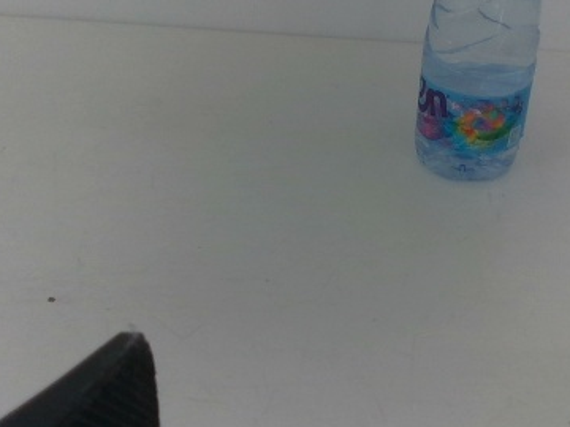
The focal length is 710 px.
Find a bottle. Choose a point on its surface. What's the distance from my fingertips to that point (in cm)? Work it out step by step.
Where the fingertips would meet: pixel (376, 385), depth: about 11.9 cm
Bottle: pixel (480, 51), depth: about 39.1 cm
Ahead = object depth - fingertip depth = 39.1 - 11.9 = 27.2 cm
Right of the fingertips: about 7.2 cm
Down from the fingertips: about -11.0 cm
Total distance = sqrt(ahead^2 + right^2 + down^2) = sqrt(27.2^2 + 7.2^2 + (-11.0)^2) = 30.2 cm
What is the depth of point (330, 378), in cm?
31.8
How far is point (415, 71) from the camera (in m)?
0.569
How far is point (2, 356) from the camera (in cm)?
31.9
